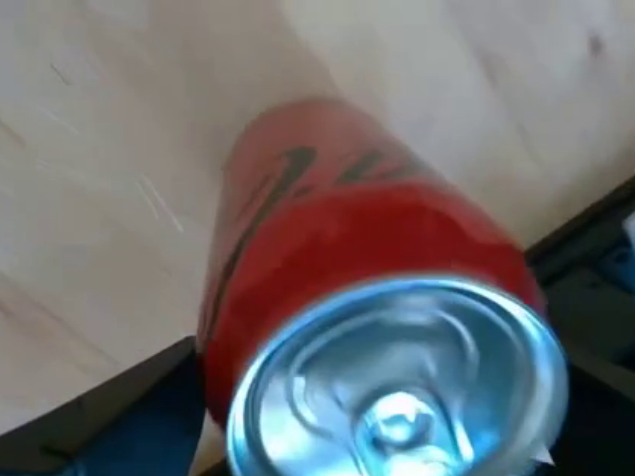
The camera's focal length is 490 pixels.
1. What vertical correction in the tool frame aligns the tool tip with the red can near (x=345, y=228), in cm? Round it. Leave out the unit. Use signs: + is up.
4
